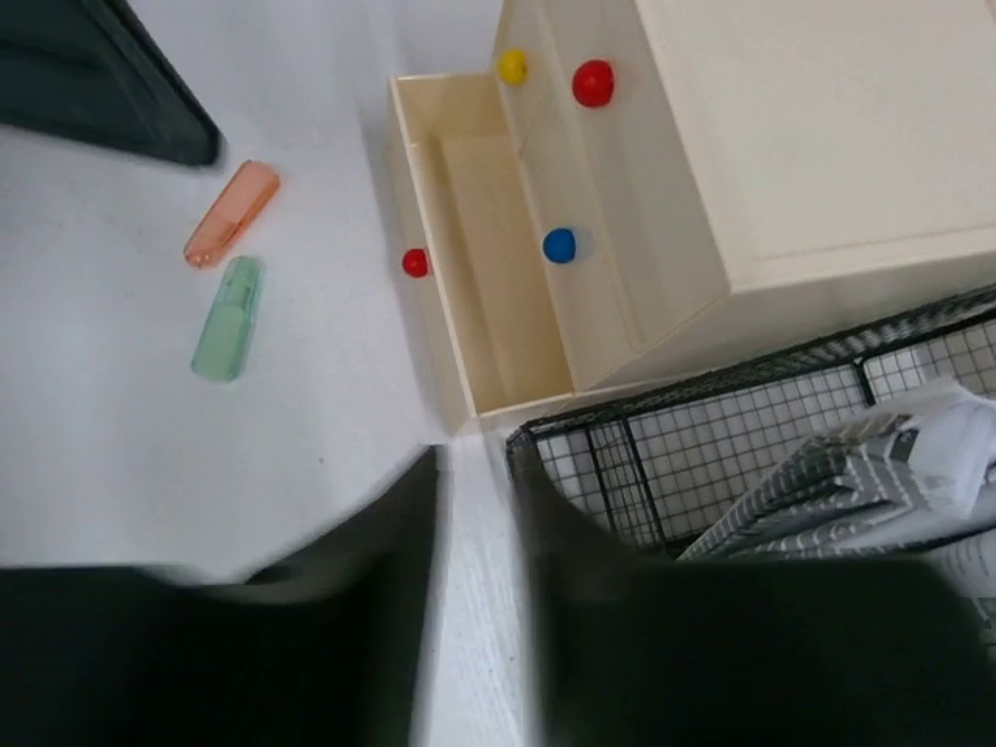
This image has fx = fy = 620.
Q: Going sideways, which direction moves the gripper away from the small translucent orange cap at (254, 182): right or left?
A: Right.
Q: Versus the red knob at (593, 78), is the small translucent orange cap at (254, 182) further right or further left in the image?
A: Left.
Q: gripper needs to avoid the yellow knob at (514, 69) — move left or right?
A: Left.
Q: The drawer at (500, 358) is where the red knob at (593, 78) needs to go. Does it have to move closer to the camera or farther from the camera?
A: Farther.
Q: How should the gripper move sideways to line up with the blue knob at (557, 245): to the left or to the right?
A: Right.
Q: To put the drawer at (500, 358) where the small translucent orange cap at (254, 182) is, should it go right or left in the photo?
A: Left.
